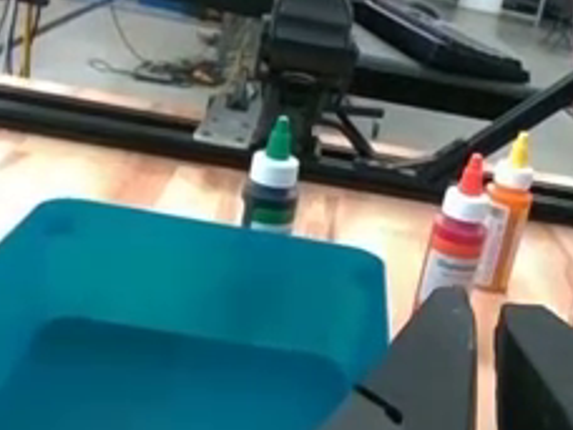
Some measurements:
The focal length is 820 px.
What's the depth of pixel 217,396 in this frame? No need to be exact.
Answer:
45 cm
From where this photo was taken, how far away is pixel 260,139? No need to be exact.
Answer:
83 cm
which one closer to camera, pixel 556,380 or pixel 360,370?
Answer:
pixel 556,380
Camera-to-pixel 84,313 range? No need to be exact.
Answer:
50 cm
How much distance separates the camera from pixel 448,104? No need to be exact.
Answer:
124 cm
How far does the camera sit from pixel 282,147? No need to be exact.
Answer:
53 cm
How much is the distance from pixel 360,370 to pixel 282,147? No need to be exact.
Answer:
15 cm
